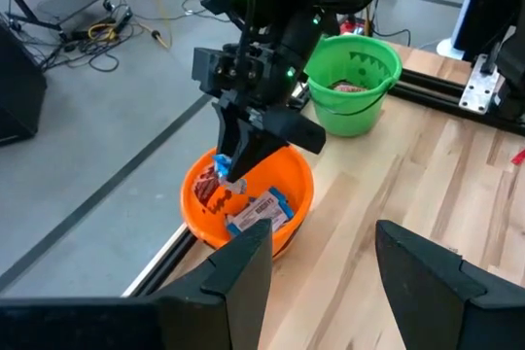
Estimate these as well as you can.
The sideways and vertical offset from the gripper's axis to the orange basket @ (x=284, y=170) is 2.9 cm to the left and 9.2 cm down.
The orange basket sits 46.4 cm from the camera.
